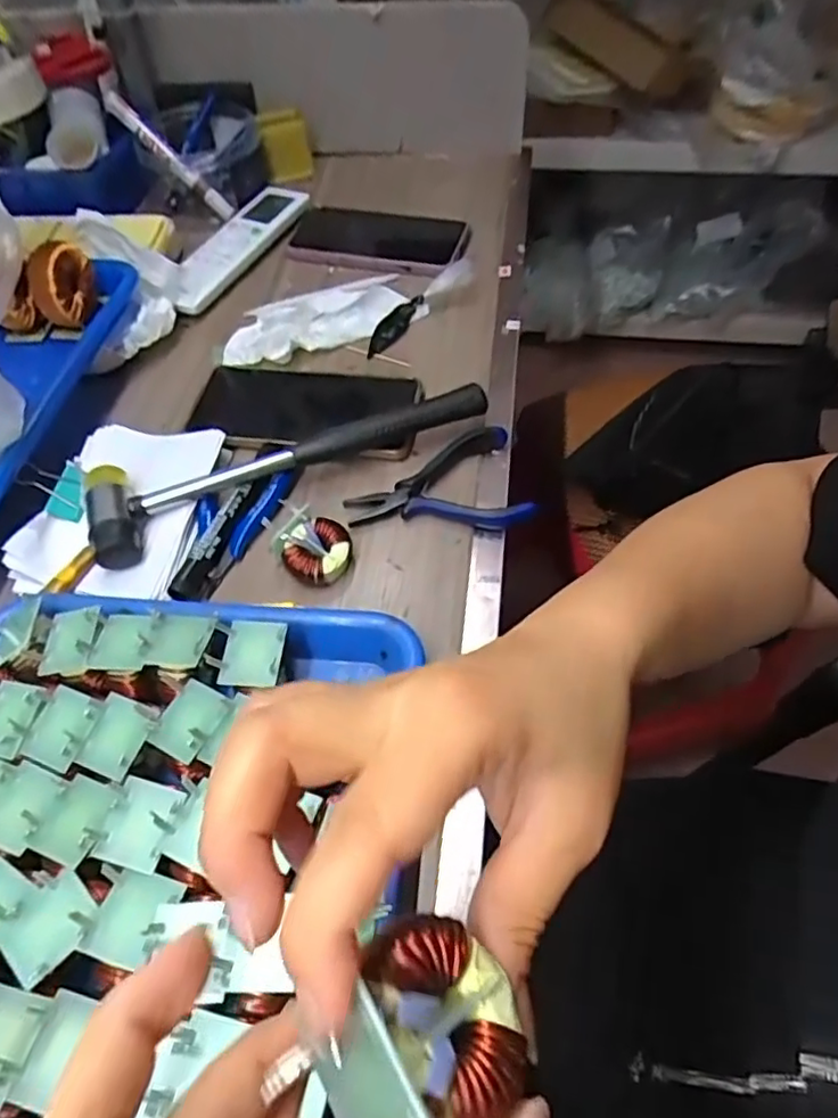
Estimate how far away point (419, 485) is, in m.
0.430
